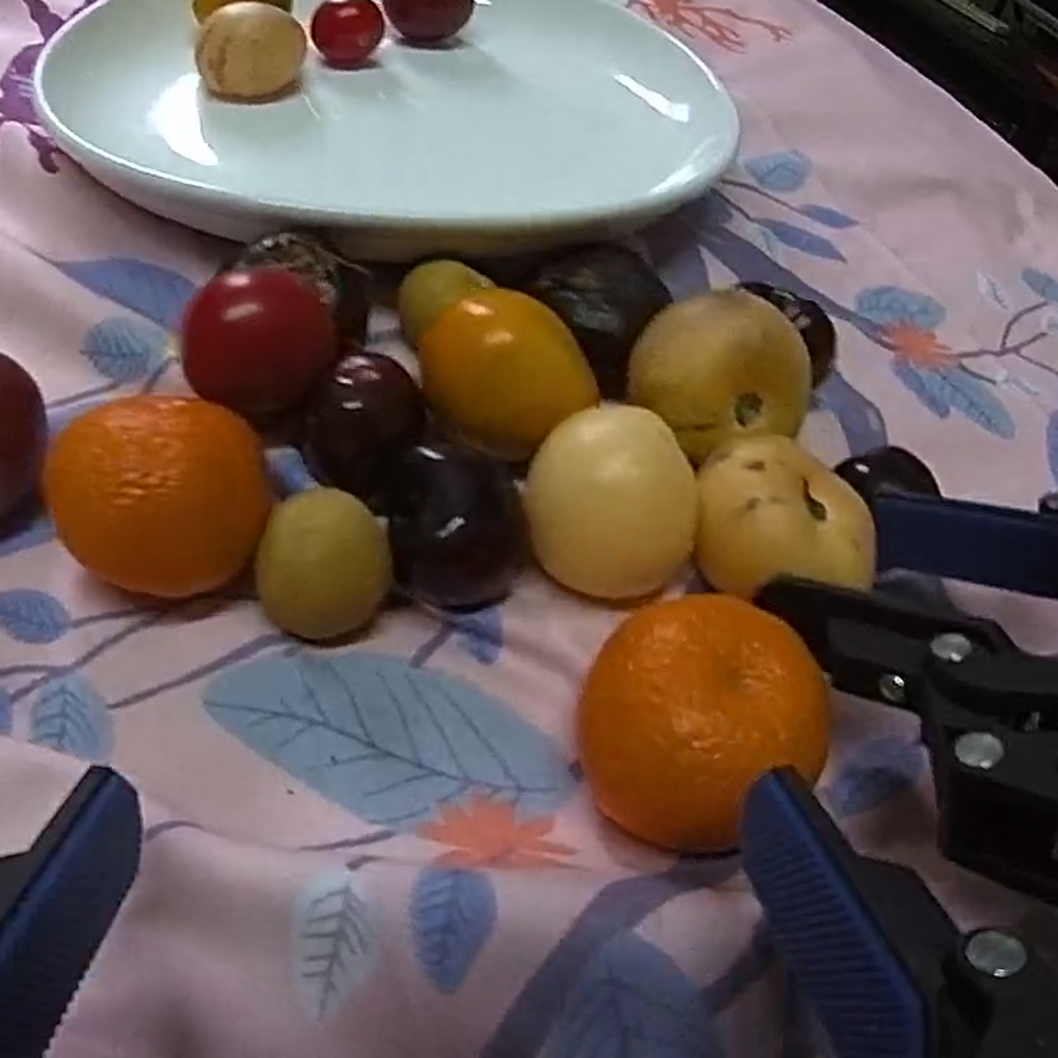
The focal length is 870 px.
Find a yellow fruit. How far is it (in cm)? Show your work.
Location: (613, 481)
Endpoints: (610, 404), (610, 599)
Span in the image = 599 - 404 = 195 px
Actual span: about 4.0 cm
Depth = focal length * actual span / span in the image = 870 * 4.0 / 195 = 17.8 cm
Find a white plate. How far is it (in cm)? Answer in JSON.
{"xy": [566, 121], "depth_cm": 30.6}
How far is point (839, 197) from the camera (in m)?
0.31
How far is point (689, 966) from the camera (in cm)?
11.2
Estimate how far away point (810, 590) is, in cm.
15.1
